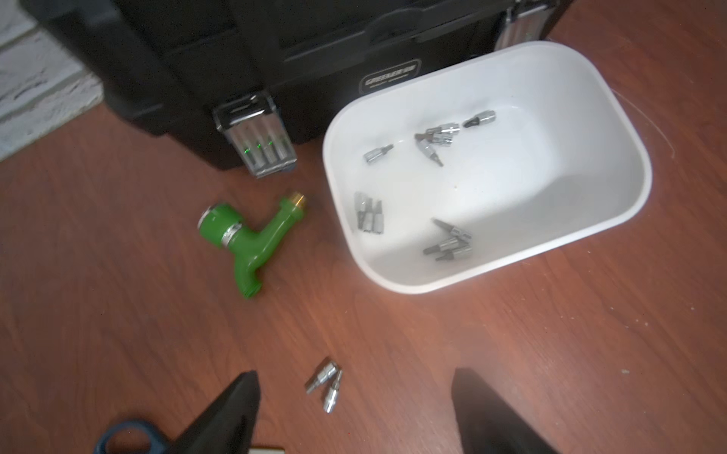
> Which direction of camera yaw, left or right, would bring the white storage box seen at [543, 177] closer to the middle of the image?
Right
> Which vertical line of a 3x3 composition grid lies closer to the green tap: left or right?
Left
